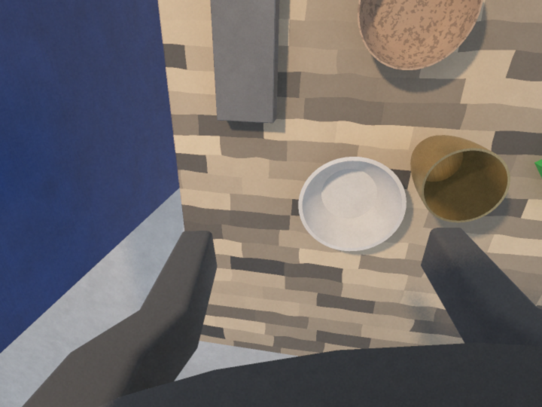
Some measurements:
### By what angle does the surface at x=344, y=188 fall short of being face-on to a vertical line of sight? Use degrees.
0°

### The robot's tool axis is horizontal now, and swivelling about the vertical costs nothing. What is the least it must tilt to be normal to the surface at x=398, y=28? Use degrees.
90°

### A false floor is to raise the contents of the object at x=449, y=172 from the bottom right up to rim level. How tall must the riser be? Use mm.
74 mm

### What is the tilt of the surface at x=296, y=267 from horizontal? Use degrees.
0°

